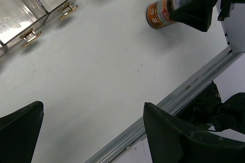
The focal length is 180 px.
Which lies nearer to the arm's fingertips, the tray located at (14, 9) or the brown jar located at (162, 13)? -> tray
